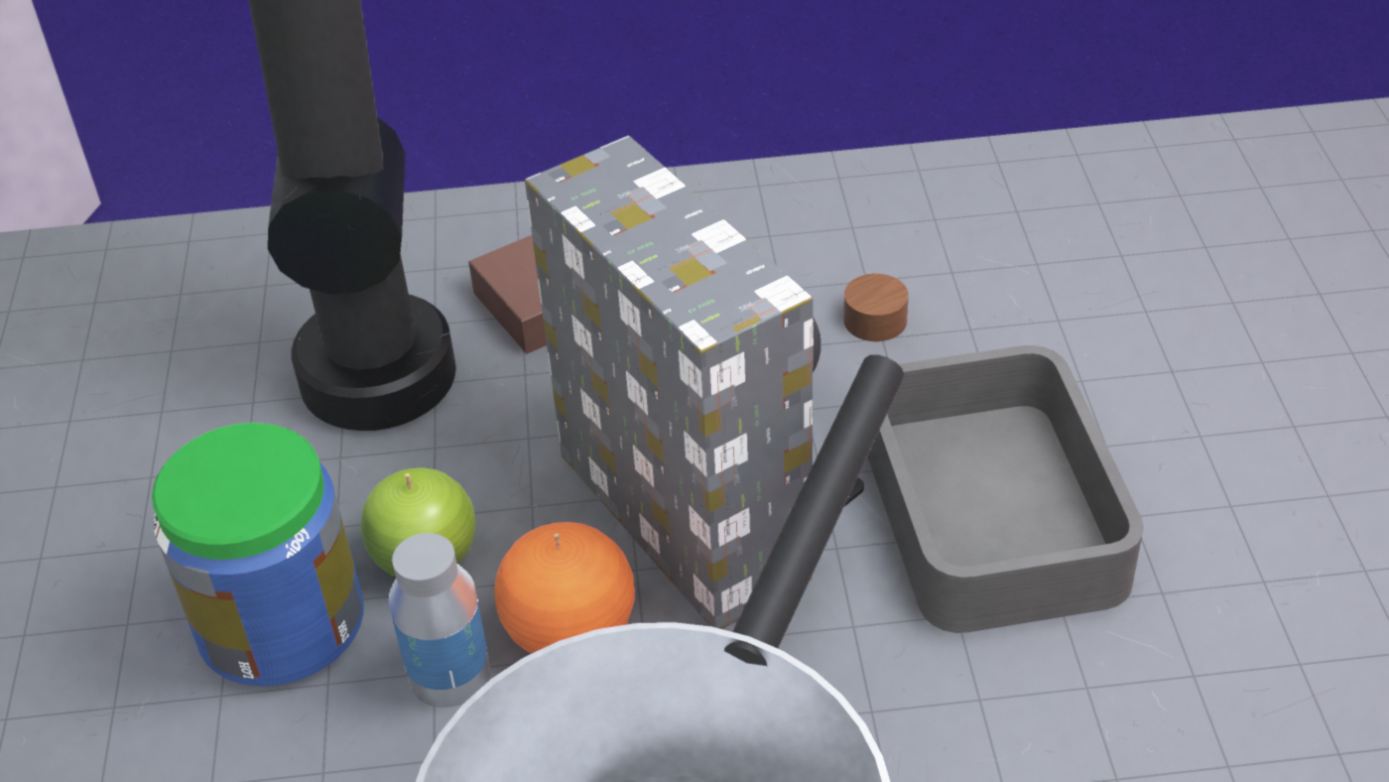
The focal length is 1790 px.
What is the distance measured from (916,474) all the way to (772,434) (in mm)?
172

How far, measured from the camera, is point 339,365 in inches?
41.55

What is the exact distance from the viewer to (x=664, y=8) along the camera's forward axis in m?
3.157

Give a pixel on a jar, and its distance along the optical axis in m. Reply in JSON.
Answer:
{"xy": [258, 553], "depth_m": 0.862}

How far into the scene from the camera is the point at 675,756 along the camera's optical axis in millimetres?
865

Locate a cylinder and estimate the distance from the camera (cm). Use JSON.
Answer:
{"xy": [875, 307], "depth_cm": 109.3}

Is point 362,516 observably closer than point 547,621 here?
No

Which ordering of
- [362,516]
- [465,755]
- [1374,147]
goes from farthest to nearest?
1. [1374,147]
2. [362,516]
3. [465,755]

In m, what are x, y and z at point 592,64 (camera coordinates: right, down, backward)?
(-0.172, -0.554, -3.039)

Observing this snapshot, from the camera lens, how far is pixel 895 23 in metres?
3.090

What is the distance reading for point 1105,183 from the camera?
120.7cm

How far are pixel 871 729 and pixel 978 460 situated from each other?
0.195 m

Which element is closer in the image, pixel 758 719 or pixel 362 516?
pixel 758 719

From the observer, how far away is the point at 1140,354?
3.556ft

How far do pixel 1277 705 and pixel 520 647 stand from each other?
0.386 meters

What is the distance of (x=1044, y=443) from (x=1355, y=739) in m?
0.240

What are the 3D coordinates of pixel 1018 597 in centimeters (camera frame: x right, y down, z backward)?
(16.7, 10.7, -92.4)

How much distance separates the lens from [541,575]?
89.4 centimetres

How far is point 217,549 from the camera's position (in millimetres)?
856
